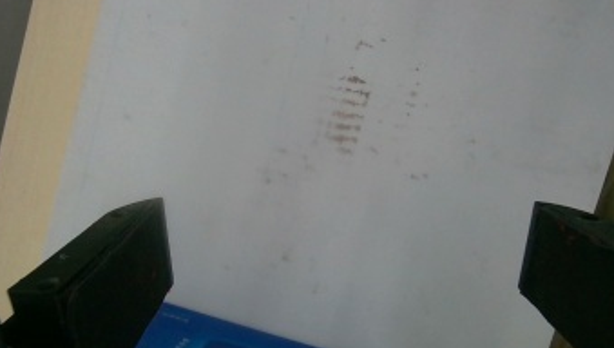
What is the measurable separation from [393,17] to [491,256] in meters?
0.24

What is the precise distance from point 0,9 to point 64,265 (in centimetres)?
155.3

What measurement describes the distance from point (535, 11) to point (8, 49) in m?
1.43

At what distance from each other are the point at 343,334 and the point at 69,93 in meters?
0.36

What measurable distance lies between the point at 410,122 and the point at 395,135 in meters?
0.02

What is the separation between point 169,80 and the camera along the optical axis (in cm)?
38.8

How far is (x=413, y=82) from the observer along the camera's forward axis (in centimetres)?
37.2

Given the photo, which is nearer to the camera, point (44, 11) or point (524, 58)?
point (524, 58)

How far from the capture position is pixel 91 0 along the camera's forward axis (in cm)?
40.3

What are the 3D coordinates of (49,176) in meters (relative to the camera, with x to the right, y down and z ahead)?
(-0.261, 0.003, 0.395)

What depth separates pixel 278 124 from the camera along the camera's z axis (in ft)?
1.24

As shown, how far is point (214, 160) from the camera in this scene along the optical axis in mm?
383

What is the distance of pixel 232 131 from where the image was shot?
38.2 cm

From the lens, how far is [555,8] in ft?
1.20

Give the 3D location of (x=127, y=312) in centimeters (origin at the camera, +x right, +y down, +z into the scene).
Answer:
(-3.5, 2.7, 7.6)

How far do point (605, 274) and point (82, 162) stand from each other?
428mm

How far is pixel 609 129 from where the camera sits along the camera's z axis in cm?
35.8

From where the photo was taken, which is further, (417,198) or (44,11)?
(44,11)

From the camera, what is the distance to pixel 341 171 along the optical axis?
0.37 metres

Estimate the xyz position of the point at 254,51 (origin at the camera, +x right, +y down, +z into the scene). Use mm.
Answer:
(-51, -117, 382)

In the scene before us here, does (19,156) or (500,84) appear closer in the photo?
(500,84)
